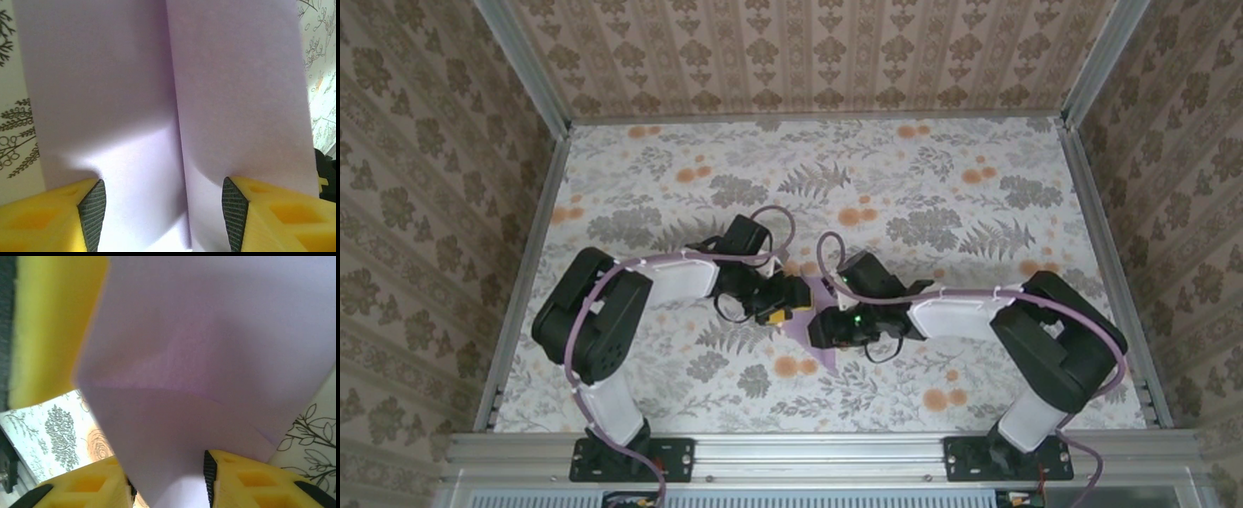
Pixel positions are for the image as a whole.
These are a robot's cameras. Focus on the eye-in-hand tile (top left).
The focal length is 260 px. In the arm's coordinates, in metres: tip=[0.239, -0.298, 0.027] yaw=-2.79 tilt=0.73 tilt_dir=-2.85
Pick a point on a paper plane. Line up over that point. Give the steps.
Paper plane: pixel (142, 67)
Spot straight below the gripper: (136, 166)
Offset right in the picture ≈ 0.004 m
Offset up in the picture ≈ 0.042 m
Picture right, in the arm's axes = (cos(yaw), sin(yaw)) = (cos(-2.79), sin(-2.79)) = (-0.939, -0.344)
Picture up, in the arm's axes = (-sin(yaw), cos(yaw)) = (0.344, -0.939)
Move = offset right × picture right + offset up × picture up = 0.004 × (-0.939, -0.344) + 0.042 × (0.344, -0.939) = (0.011, -0.041) m
New position = tip + move = (0.239, -0.298) + (0.011, -0.041) = (0.250, -0.339) m
Distance to move = √(0.011² + (-0.041)²) = 0.042 m
Lined up before moving (within 0.02 m)? 0.042 ≥ 0.02, so no
